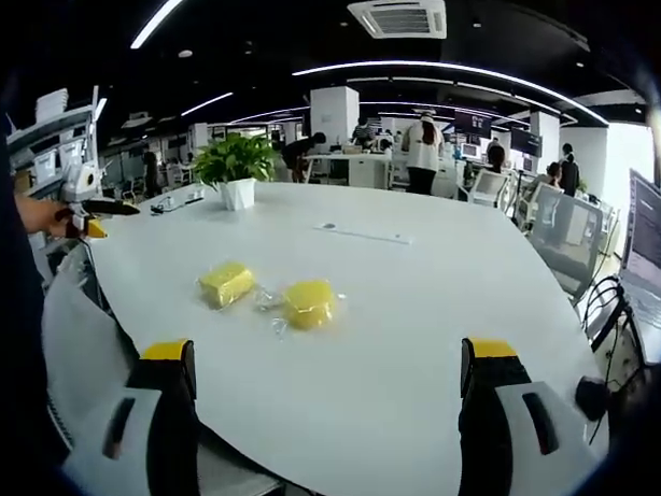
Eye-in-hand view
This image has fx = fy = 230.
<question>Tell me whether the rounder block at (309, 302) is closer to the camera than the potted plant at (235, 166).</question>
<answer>Yes</answer>
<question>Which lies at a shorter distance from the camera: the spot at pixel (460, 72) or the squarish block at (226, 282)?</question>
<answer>The squarish block at (226, 282)</answer>
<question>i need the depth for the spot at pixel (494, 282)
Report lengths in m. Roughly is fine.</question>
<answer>0.39 meters</answer>
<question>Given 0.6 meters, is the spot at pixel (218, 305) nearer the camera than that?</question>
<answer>Yes</answer>
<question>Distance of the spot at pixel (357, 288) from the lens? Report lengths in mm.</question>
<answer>412 millimeters</answer>
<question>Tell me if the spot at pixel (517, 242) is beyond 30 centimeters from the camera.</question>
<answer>Yes</answer>
